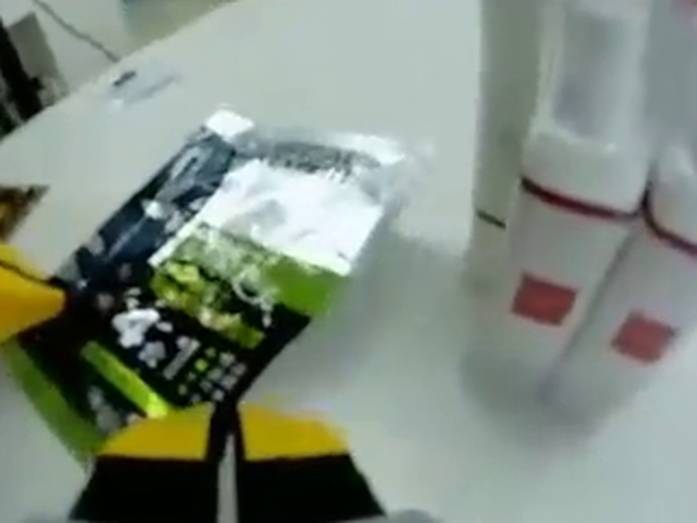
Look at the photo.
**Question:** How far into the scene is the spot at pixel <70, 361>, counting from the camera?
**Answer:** roughly 0.139 meters

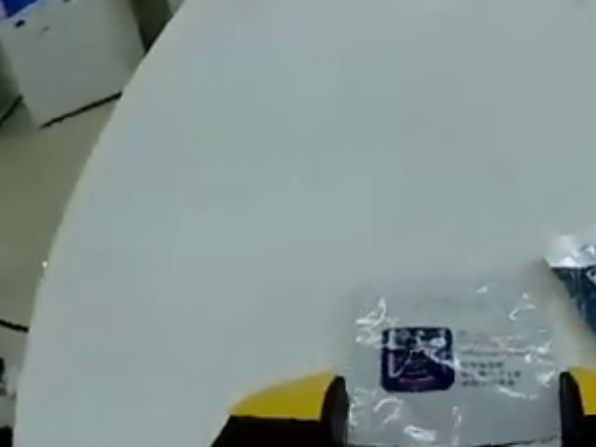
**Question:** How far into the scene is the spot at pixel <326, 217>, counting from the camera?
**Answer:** roughly 0.181 meters

